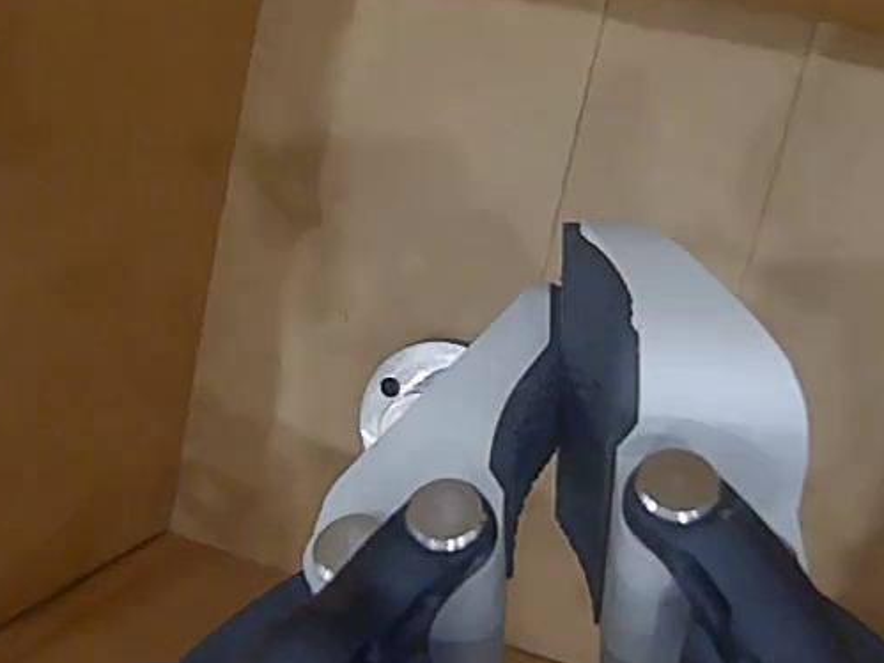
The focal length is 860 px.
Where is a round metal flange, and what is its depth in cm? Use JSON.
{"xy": [379, 390], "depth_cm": 28.2}
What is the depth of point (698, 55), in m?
0.257
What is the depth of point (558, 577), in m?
0.284
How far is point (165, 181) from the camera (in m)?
0.263
